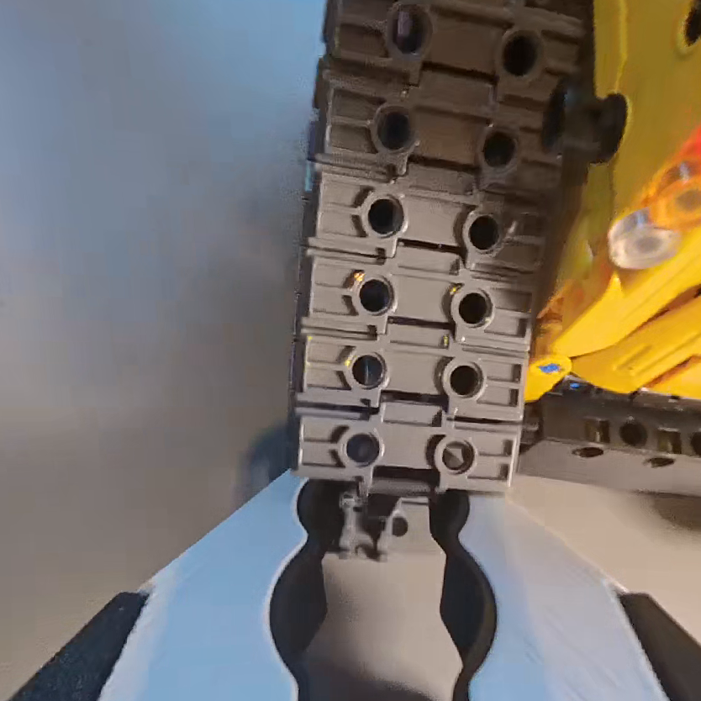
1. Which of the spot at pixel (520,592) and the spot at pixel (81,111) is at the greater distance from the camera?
spot at pixel (81,111)
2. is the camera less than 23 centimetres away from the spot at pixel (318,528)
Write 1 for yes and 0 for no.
1
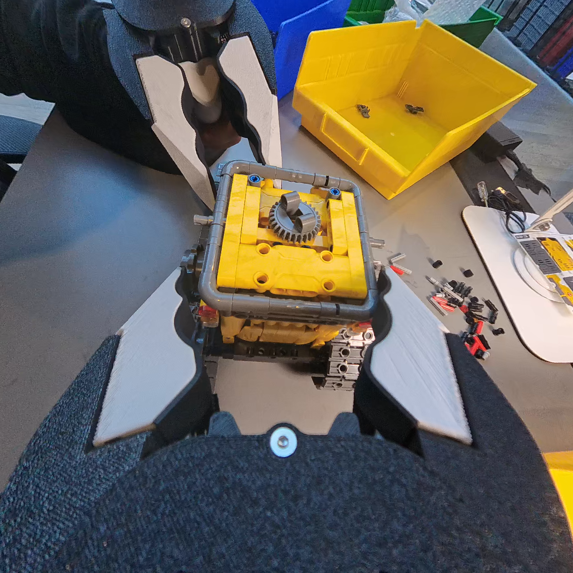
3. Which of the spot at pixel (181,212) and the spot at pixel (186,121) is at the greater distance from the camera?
spot at pixel (181,212)
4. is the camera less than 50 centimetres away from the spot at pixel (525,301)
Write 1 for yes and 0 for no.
1
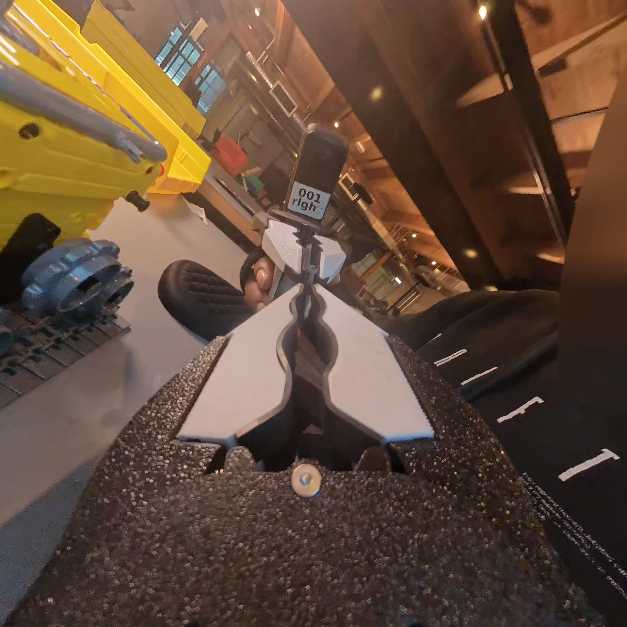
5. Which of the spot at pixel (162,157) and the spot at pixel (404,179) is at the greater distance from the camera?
spot at pixel (404,179)
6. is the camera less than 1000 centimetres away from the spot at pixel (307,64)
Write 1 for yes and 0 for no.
1
